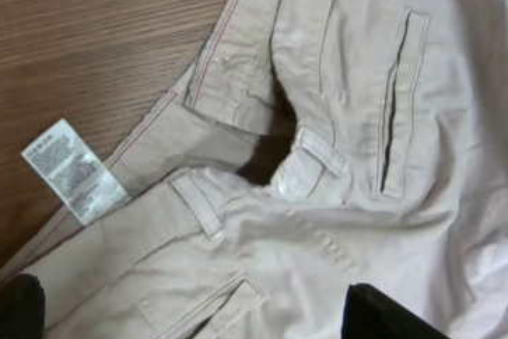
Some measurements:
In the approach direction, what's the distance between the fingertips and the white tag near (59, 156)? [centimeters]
20.3 centimeters or so.

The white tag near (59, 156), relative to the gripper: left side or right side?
Should be left.

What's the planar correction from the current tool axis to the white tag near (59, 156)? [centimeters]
It's 9.4 centimeters left and 7.5 centimeters down.

